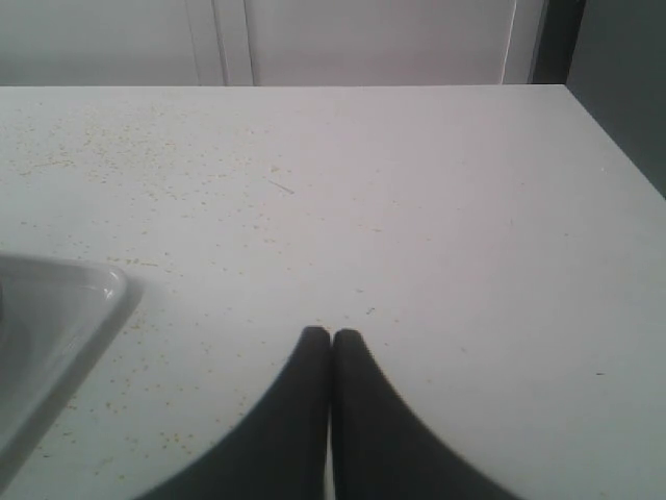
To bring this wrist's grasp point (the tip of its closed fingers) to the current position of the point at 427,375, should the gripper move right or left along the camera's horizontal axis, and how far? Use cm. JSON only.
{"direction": "right", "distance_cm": 5.7}

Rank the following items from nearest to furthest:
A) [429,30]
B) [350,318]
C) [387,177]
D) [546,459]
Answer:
[546,459] → [350,318] → [387,177] → [429,30]

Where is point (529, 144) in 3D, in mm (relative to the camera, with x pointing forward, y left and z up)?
(534, -204, 84)

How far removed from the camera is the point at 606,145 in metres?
0.53

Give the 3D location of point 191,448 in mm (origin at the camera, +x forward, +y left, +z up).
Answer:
(275, 74, -118)

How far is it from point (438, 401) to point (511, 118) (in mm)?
395

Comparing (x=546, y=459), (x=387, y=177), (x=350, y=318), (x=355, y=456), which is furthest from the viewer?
(x=387, y=177)

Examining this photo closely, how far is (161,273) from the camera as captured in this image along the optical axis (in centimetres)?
39.0

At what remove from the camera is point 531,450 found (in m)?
0.27

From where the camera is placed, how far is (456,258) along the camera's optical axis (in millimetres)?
391

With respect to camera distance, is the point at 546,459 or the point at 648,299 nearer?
the point at 546,459

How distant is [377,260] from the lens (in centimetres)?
39.2

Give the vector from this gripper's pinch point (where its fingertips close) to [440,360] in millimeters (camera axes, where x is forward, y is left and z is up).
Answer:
(194, -67, -50)

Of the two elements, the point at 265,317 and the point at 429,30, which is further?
the point at 429,30

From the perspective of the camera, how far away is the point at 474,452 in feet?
0.87

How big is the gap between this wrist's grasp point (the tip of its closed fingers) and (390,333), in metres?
0.22

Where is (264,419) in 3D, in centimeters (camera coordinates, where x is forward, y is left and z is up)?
(7.8, 1.0, -2.9)

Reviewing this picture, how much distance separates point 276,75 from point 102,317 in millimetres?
515

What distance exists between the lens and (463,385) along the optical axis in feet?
0.98

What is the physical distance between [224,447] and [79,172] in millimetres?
517

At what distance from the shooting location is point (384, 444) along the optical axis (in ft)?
0.23

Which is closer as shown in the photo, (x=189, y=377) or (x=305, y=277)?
(x=189, y=377)

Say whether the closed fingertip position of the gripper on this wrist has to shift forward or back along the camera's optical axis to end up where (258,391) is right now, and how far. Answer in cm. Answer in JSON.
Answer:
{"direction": "forward", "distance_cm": 18.1}

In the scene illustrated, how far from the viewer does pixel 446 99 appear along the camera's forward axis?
636 millimetres

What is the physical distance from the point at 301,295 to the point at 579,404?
184mm

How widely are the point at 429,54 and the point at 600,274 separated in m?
0.47

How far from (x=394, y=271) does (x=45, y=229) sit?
0.980ft
